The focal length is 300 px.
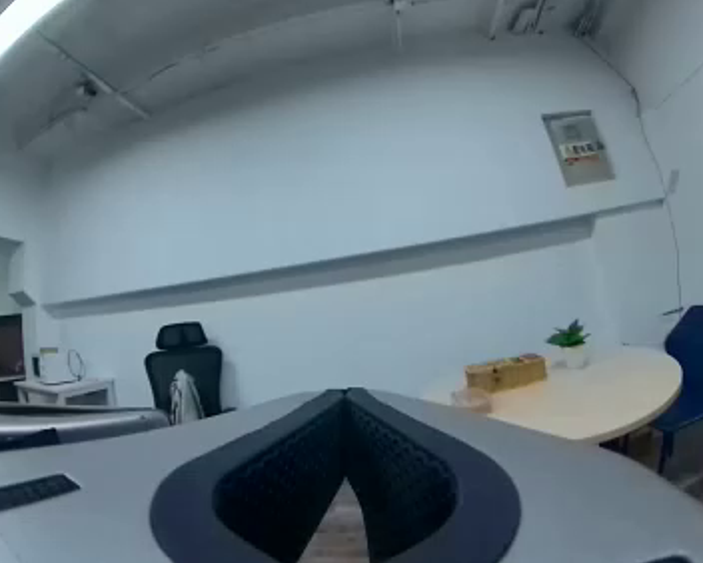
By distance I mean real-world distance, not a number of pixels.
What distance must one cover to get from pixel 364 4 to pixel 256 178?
1370mm

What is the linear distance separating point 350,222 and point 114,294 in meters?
1.97

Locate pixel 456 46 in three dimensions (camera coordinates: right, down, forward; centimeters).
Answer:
(78.9, -172.8, 177.1)

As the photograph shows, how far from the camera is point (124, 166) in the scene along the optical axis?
2155 millimetres

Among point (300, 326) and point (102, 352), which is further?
point (102, 352)

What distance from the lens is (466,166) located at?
1725mm

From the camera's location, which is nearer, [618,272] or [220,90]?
[618,272]

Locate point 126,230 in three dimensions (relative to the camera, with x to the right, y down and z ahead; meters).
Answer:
(-1.810, -0.359, 2.093)

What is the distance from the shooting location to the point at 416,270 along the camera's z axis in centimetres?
188.2

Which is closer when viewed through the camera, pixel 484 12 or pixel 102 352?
pixel 484 12

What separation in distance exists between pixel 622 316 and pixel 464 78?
6.393ft

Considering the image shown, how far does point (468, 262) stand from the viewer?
1.83 meters

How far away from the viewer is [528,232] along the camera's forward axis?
70.24 inches

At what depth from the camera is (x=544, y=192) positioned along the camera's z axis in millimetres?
1641

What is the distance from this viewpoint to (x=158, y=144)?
210.5 centimetres

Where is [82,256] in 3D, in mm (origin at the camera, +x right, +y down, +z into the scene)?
(-2372, -143, 2169)

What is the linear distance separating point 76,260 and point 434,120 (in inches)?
125.37

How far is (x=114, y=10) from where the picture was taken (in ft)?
3.99

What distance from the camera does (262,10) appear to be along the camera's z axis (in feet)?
5.02

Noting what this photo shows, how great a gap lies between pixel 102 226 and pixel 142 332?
979 mm

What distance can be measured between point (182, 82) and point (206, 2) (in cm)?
70.5
